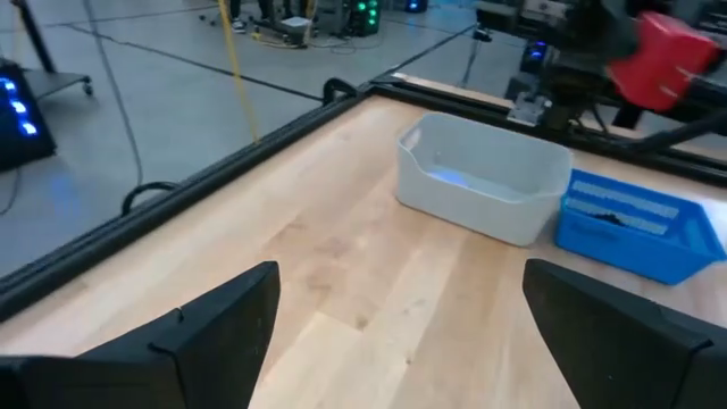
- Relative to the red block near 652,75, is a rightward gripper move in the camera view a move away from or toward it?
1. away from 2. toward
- 2. toward
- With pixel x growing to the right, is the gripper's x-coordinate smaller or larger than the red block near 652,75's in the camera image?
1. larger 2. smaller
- 2. smaller
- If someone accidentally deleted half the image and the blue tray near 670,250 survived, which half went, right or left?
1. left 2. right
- 1. left
